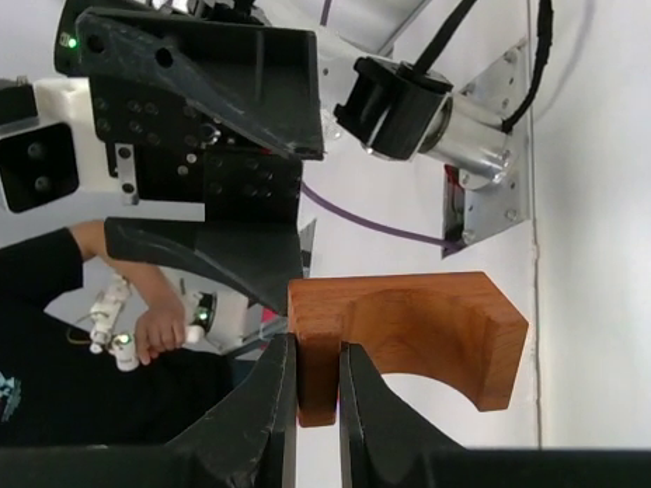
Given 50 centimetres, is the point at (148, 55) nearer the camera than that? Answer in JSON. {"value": true}
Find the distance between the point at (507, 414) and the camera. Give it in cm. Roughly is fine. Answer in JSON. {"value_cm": 45}
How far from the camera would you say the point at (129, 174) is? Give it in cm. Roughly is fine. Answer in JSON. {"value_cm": 29}
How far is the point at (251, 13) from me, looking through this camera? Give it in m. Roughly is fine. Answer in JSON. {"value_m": 0.37}
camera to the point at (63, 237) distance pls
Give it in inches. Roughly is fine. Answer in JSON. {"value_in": 41}
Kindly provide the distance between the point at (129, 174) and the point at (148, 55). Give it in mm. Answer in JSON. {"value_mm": 78}
